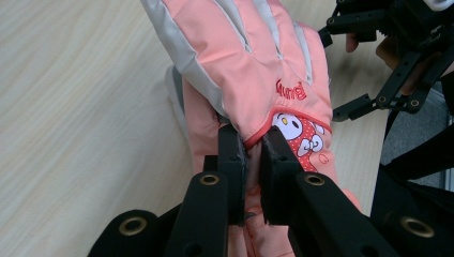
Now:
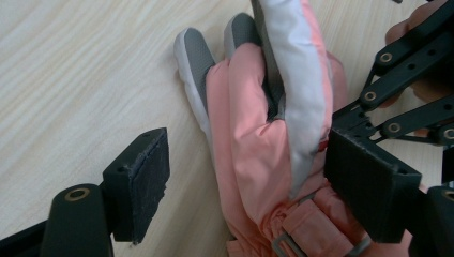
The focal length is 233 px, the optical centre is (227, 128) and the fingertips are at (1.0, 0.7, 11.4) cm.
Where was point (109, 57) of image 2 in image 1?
[115, 87]
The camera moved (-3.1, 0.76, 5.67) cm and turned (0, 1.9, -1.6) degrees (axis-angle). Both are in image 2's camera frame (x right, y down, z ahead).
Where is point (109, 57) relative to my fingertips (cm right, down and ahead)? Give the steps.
In image 1: (115, 87)
Lens distortion: small
Corrected for the turn = (115, 87) rotated by (0, -1.9, 1.6) degrees = (107, 83)
Disparity in y = 83 - 57 = 26 px
Pixels from centre = 83 - 128 = -45 px
Depth = (focal length * move down - pixels from centre * move ahead) / disparity = (233 * 0.76 - (-45) * 5.67) / 26 = (177.08 - (-255.15)) / 26 = 432.23 / 26 = 16.6 cm
Right of the camera = (x - centre x) * depth / focal length = (109 - 227) * 16.6 / 233 = -8.4 cm
Down from the camera = (y - centre y) * depth / focal length = (57 - 128) * 16.6 / 233 = -5.1 cm
From the fingertips = (right, down, depth) - fingertips = (-8.4, -5.1, 16.6) - (1.0, 0.7, 11.4) = (-9.4, -5.8, 5.2) cm
Between the fingers? no
